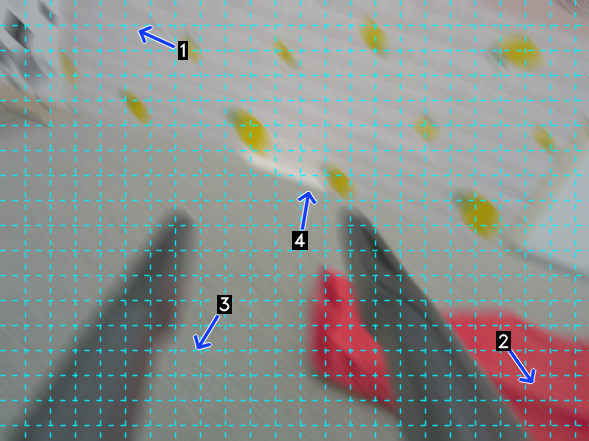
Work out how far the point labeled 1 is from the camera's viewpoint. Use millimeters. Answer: 844 millimetres
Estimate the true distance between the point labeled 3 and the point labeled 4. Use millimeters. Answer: 242 millimetres
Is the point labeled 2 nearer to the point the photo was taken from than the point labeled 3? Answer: no
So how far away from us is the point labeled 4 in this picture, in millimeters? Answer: 428 millimetres
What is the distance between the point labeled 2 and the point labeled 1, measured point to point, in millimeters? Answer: 952 millimetres
